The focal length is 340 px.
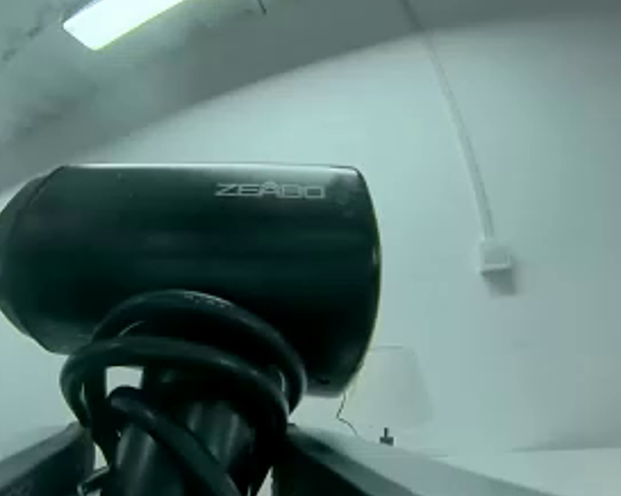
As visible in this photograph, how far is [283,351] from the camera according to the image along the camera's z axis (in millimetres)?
87

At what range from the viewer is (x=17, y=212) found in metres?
0.077

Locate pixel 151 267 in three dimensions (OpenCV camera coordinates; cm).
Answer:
(-4.1, 0.5, 8.3)

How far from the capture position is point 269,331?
0.085 m

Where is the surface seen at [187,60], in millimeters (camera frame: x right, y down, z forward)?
(-537, -918, 1464)

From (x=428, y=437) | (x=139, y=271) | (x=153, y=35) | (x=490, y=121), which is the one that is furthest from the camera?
(x=153, y=35)

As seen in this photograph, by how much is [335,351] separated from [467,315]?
1.091 metres

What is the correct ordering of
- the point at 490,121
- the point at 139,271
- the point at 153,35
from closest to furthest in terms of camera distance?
1. the point at 139,271
2. the point at 490,121
3. the point at 153,35

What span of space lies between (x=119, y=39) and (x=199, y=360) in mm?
1805

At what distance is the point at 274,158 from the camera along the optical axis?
4.210ft

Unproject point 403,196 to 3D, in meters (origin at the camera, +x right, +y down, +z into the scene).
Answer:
(0.306, -0.163, 1.166)

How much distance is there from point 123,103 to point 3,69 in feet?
2.242

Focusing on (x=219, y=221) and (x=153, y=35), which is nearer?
(x=219, y=221)

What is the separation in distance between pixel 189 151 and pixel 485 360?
1.308 metres

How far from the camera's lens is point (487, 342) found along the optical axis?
1.040 meters

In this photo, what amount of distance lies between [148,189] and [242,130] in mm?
1340

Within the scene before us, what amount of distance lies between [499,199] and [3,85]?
90.18 inches

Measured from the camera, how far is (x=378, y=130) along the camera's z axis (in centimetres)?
122.3

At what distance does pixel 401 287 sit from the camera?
1117 millimetres

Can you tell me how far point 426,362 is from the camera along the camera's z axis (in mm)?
1060

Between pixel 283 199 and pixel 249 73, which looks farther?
pixel 249 73

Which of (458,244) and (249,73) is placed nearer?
(458,244)

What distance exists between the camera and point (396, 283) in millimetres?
1121
